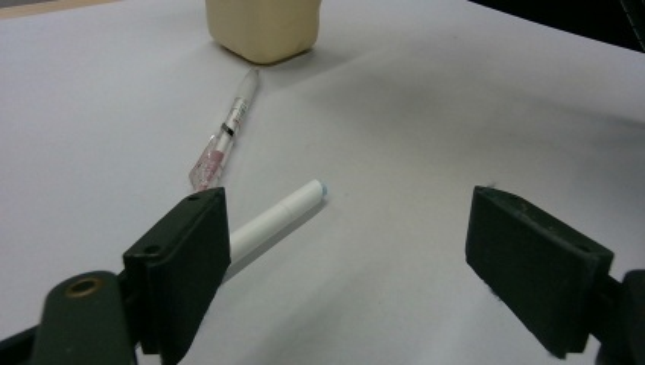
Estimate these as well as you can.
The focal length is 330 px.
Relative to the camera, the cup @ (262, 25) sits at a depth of 25.9cm.
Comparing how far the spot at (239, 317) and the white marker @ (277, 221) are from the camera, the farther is the white marker @ (277, 221).
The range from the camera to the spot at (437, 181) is 21.0cm.
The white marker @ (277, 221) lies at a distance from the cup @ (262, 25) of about 17.3cm.
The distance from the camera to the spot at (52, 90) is 23.6cm.
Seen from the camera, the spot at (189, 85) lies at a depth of 25.9cm.
